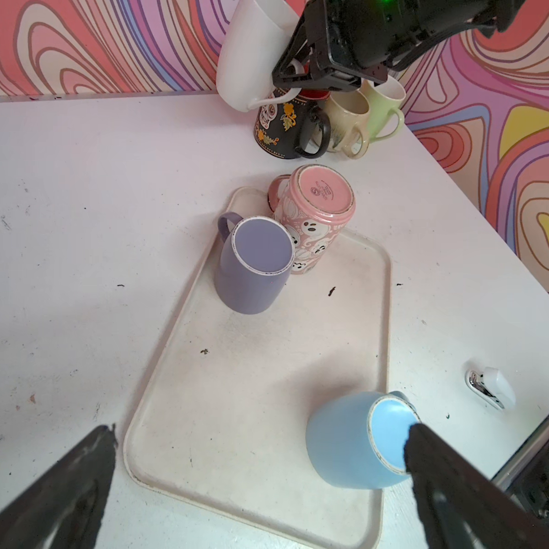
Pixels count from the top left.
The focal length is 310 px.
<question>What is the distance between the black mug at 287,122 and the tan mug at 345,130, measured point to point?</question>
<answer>Approx. 11.4 centimetres</answer>
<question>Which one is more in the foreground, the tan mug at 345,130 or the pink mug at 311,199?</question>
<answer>The pink mug</answer>
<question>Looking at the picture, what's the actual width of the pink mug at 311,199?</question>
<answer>Approx. 8.7 centimetres</answer>
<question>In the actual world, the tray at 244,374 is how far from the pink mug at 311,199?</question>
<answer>Approx. 20.3 centimetres</answer>
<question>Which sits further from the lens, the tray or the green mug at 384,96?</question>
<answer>The green mug</answer>
